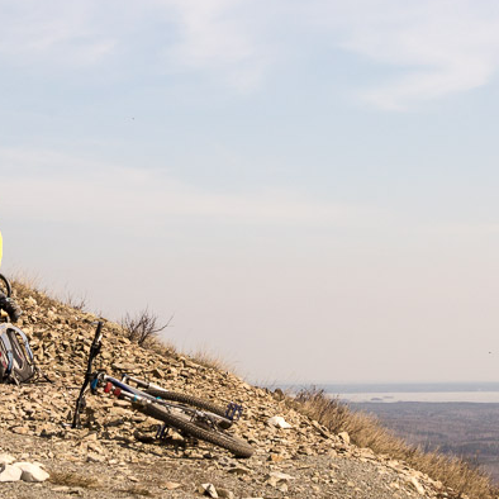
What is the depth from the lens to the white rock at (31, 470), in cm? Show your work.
Opposite edges: (14, 463), (49, 478)
Real span across the line of sight ≈ 26.0 cm
Span in pixels = √((49 − 14)² + (478 − 463)²) = 38 px
Focal length ≈ 930 px
Depth = focal length × real span ÷ span in pixels = 930 × 26.0 ÷ 38 = 636.3 cm
